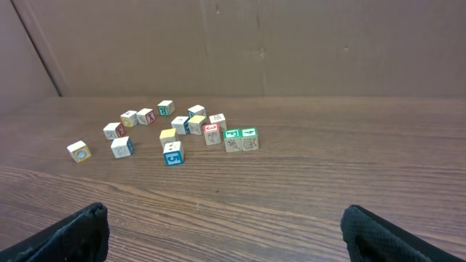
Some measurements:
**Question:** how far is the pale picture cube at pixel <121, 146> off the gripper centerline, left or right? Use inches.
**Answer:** It's 8.5 in to the left.

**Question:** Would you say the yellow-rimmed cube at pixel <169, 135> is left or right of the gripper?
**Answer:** The answer is left.

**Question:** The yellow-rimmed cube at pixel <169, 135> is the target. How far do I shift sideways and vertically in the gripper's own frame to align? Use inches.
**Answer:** Shift 4.8 in to the left and 5.2 in down.

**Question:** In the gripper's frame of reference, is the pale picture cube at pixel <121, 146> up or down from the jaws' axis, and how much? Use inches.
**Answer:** The TCP, moving up or down in the gripper's frame to center on the pale picture cube at pixel <121, 146>, needs to go 5.9 in down.

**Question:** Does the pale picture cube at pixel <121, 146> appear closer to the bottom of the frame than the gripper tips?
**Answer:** No.

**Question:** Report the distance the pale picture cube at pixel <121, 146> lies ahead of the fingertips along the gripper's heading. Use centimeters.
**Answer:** 33.2 cm from the fingertips.

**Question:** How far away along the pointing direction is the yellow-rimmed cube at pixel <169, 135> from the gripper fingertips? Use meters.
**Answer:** 0.344 m along the approach axis.

